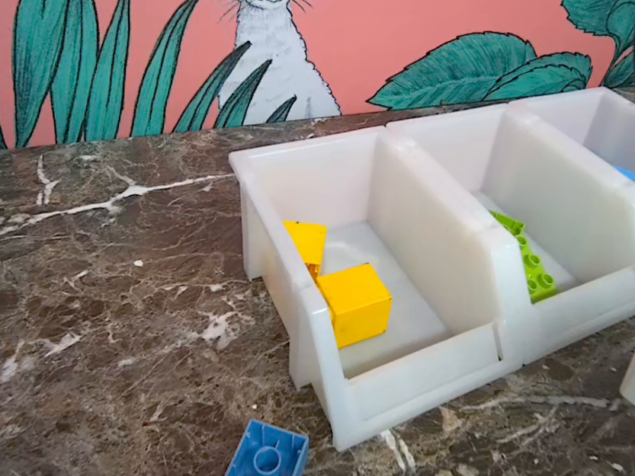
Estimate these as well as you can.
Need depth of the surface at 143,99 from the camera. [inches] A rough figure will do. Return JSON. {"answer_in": 21}
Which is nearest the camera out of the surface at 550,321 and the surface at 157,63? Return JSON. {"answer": "surface at 550,321"}
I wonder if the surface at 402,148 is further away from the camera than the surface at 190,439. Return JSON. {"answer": true}
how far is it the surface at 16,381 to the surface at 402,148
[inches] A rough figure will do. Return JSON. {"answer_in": 11}
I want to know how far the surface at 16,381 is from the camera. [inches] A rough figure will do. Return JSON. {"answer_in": 12}
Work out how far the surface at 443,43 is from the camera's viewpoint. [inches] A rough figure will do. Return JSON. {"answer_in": 23}
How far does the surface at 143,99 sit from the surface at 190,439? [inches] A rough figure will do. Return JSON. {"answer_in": 14}
